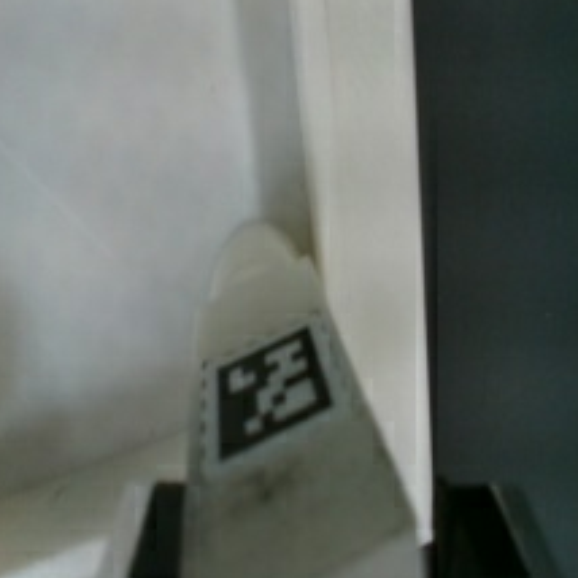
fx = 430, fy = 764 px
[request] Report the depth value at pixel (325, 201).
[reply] 110 mm
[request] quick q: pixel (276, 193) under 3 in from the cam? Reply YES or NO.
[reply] NO
